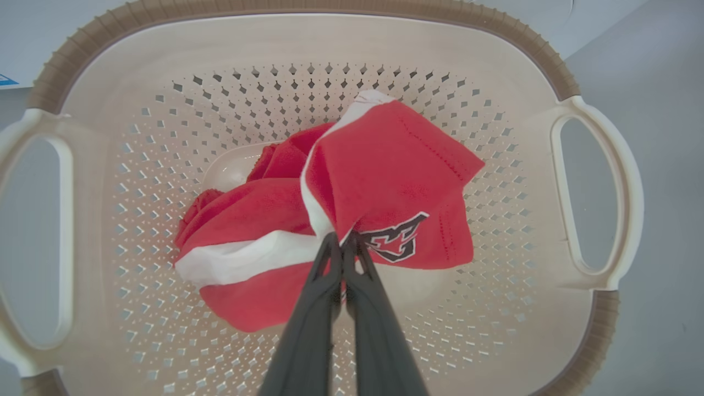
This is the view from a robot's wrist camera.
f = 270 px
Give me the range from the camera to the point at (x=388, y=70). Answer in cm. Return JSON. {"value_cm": 20.0}
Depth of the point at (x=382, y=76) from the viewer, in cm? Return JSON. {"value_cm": 20.6}
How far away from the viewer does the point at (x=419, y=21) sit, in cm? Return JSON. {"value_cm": 16.2}
